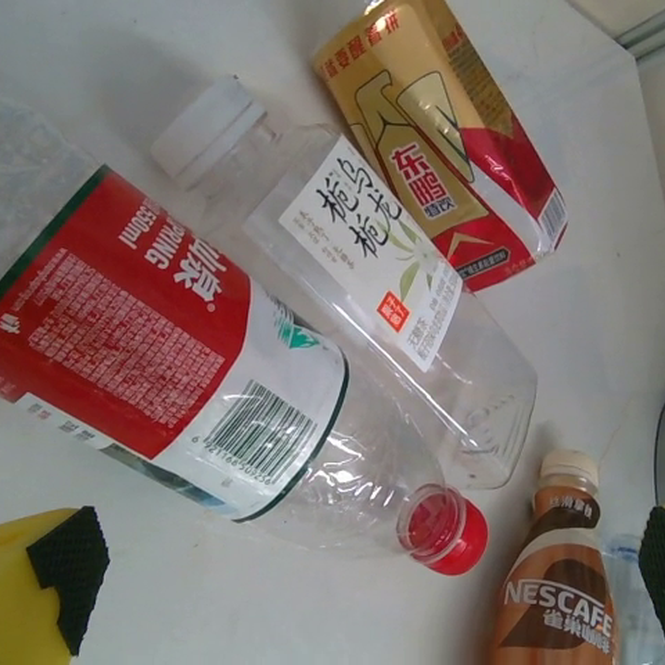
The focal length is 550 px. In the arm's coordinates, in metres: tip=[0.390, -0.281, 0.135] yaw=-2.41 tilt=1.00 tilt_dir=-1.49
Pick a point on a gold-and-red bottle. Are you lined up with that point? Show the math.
Gold-and-red bottle: at (449, 137)
Spot straight below the gripper: (126, 515)
Offset right in the picture ≈ 0.101 m
Offset up in the picture ≈ 0.156 m
Picture right, in the arm's axes = (cos(yaw), sin(yaw)) = (cos(-2.41), sin(-2.41)) = (-0.744, -0.668)
Picture up, in the arm's axes = (-sin(yaw), cos(yaw)) = (0.668, -0.744)
Move = offset right × picture right + offset up × picture up = 0.101 × (-0.744, -0.668) + 0.156 × (0.668, -0.744) = (0.029, -0.184) m
Target = tip + move = (0.390, -0.281) + (0.029, -0.184) = (0.419, -0.465) m
Distance to move = √(0.029² + (-0.184)²) = 0.186 m
Lined up (within 0.02 m)? 0.186 ≥ 0.02, so no
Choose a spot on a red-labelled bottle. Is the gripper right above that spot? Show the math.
Red-labelled bottle: at (151, 360)
Spot straight below the gripper: (126, 515)
Offset right in the picture ≈ -0.018 m (as if seen from straight overhead; perspective puts the point's pixel right of the landing spot)
Offset up in the picture ≈ 0.038 m
Picture right, in the arm's axes = (cos(yaw), sin(yaw)) = (cos(-2.41), sin(-2.41)) = (-0.744, -0.668)
Picture up, in the arm's axes = (-sin(yaw), cos(yaw)) = (0.668, -0.744)
Move = offset right × picture right + offset up × picture up = -0.018 × (-0.744, -0.668) + 0.038 × (0.668, -0.744) = (0.039, -0.016) m
Target = tip + move = (0.390, -0.281) + (0.039, -0.016) = (0.429, -0.297) m
Distance to move = √(0.039² + (-0.016)²) = 0.042 m
Lined up (within 0.02 m)? 0.042 ≥ 0.02, so no
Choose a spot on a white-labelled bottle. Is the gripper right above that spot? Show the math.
White-labelled bottle: at (373, 263)
Spot straight below the gripper: (126, 515)
Offset right in the picture ≈ 0.060 m
Offset up in the picture ≈ 0.086 m
Picture right, in the arm's axes = (cos(yaw), sin(yaw)) = (cos(-2.41), sin(-2.41)) = (-0.744, -0.668)
Picture up, in the arm's axes = (-sin(yaw), cos(yaw)) = (0.668, -0.744)
Move = offset right × picture right + offset up × picture up = 0.060 × (-0.744, -0.668) + 0.086 × (0.668, -0.744) = (0.013, -0.104) m
Target = tip + move = (0.390, -0.281) + (0.013, -0.104) = (0.403, -0.385) m
Distance to move = √(0.013² + (-0.104)²) = 0.105 m
Lined up (within 0.02 m)? 0.105 ≥ 0.02, so no
